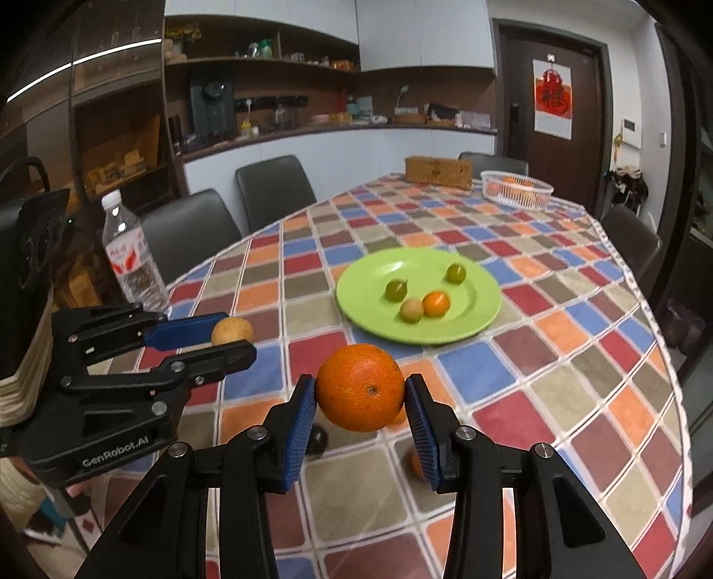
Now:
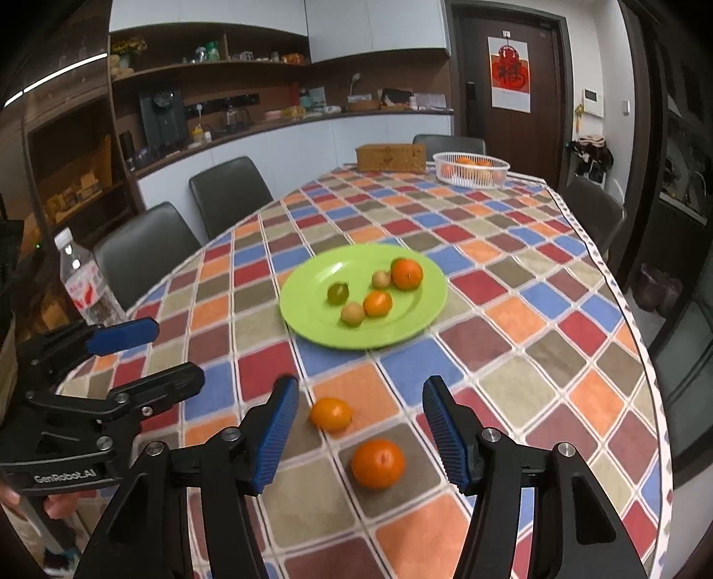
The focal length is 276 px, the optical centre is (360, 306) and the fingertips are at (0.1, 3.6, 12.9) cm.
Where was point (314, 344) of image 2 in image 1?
[372, 336]
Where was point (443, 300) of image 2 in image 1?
[497, 307]
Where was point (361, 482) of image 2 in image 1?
[418, 475]
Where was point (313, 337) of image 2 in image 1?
[372, 329]
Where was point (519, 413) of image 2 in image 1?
[566, 418]
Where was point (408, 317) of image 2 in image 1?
[464, 319]
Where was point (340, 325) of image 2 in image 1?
[398, 320]
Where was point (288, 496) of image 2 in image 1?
[334, 486]
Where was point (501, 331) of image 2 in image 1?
[549, 341]
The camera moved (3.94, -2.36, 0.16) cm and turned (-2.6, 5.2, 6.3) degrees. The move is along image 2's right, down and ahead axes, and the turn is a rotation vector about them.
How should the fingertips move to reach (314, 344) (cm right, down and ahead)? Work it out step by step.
In image 1: (372, 336)
Lens distortion: small
With the camera's turn undone = (372, 336) rotated by (2.6, -5.2, -6.3) degrees = (350, 323)
Shift in x = 350 - 314 = 36 px
Pixels from centre = 350 - 360 = -10 px
Depth = (focal length * move right - pixels from centre * move ahead) / shift = (276 * 3.94 - (-10) * 0.16) / 36 = (1087.44 - (-1.6)) / 36 = 1089.04 / 36 = 30.3 cm
Right of the camera ~ -5.2 cm
Down from the camera ~ 4.3 cm
Offset = (right, down, depth) - fingertips = (-5.2, 4.3, 30.3) - (0.1, 3.6, 12.9) = (-5.3, 0.7, 17.4) cm
Would closing now pinch that exact spot? no
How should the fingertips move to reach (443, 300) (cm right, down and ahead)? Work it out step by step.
In image 1: (497, 307)
Lens distortion: too large to triangulate
Depth by eye ~ 32.0 cm
Right of the camera ~ 9.9 cm
Down from the camera ~ -0.8 cm
Offset = (right, down, depth) - fingertips = (9.9, -0.8, 32.0) - (0.1, 3.6, 12.9) = (9.8, -4.4, 19.1) cm
Would closing now pinch that exact spot? no
